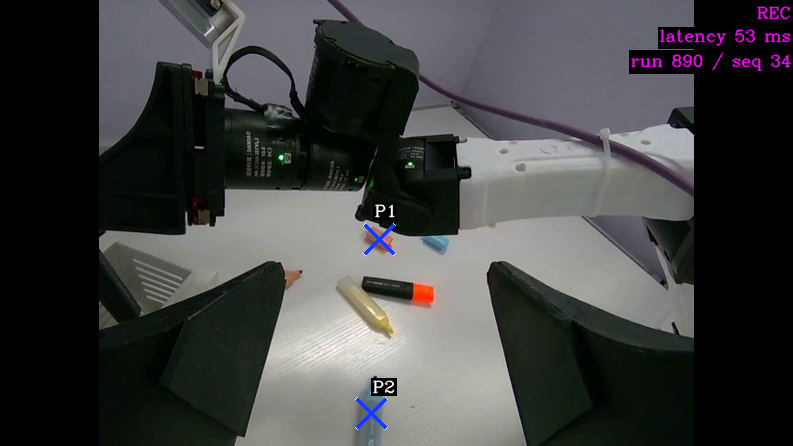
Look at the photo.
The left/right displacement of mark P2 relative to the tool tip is 2.4 cm left.
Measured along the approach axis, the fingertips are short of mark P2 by 1.0 cm.
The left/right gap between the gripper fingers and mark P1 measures 2.4 cm left.
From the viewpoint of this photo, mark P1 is 56.9 cm away.
